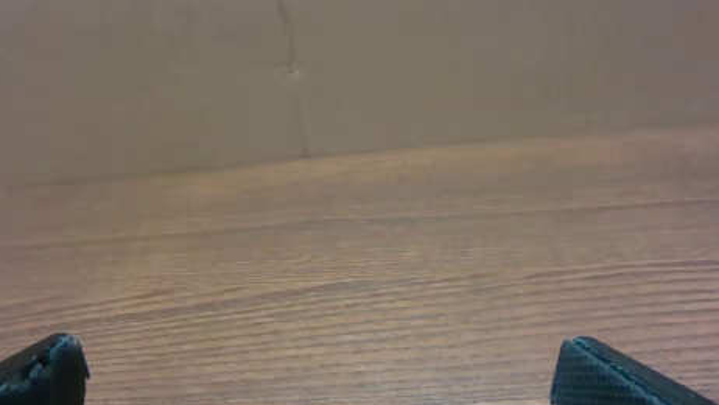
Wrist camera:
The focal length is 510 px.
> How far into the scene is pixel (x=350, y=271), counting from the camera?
It's 428 mm away.
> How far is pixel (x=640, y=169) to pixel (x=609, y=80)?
About 120 mm, straight-line.
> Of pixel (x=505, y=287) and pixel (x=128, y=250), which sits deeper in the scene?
I think pixel (x=128, y=250).
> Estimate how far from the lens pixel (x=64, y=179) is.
About 668 mm from the camera.
